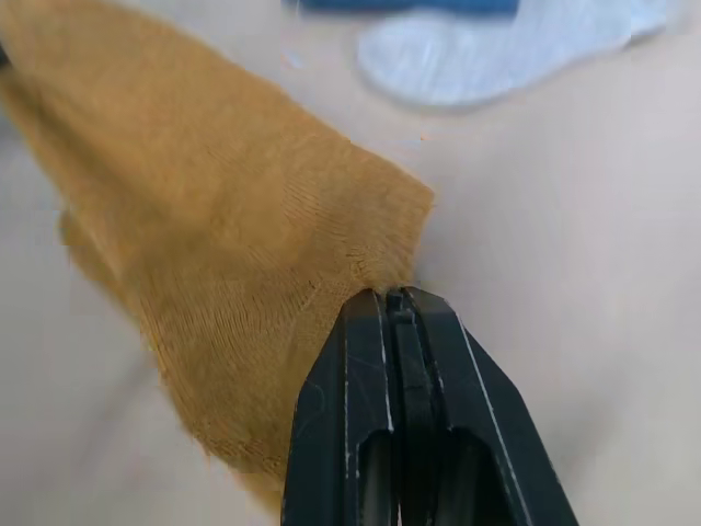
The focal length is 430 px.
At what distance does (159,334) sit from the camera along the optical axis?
110mm

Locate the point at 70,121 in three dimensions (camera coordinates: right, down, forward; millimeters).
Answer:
(-97, -50, 151)

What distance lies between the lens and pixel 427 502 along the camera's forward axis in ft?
0.202

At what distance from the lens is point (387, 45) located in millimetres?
229

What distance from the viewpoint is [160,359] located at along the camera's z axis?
0.353ft

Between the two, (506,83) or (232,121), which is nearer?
(232,121)

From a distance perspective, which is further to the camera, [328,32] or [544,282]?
[328,32]

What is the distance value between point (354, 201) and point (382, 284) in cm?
2.6

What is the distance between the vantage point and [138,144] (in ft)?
0.464

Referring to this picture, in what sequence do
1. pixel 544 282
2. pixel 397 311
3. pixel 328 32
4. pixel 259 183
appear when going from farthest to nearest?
pixel 328 32
pixel 544 282
pixel 259 183
pixel 397 311

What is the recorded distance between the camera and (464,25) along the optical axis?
23.4 centimetres

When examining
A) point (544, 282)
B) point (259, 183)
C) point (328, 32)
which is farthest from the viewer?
point (328, 32)

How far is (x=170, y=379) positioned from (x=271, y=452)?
33mm

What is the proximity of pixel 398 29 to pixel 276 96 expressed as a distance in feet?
0.416

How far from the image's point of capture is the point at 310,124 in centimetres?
13.2

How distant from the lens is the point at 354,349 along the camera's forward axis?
6.9cm

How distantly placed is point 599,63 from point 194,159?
21.6cm

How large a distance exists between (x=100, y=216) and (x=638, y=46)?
0.893ft

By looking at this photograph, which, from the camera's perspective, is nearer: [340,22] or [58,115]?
[58,115]

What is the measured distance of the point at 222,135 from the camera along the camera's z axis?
13.6 centimetres

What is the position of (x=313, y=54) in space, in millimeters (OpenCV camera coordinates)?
(-17, -117, 243)

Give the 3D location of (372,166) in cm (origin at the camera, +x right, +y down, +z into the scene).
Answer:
(0.8, -2.6, 11.8)
